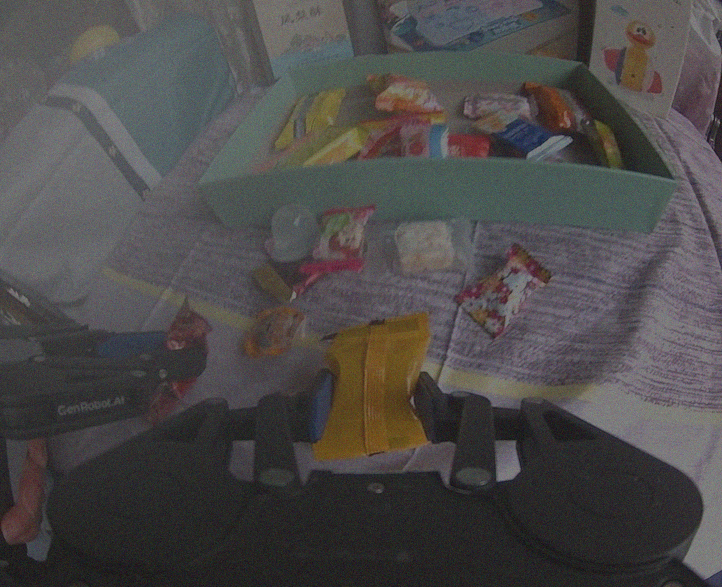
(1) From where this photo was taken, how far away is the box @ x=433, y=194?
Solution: 8.8 inches from the camera.
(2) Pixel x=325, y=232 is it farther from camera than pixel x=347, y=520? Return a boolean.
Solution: True
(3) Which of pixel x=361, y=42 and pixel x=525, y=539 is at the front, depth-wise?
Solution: The closer one is pixel x=525, y=539.
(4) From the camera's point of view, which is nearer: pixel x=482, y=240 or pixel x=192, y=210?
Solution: Pixel x=482, y=240 is closest.
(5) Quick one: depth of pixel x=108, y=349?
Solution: About 6.5 inches from the camera.
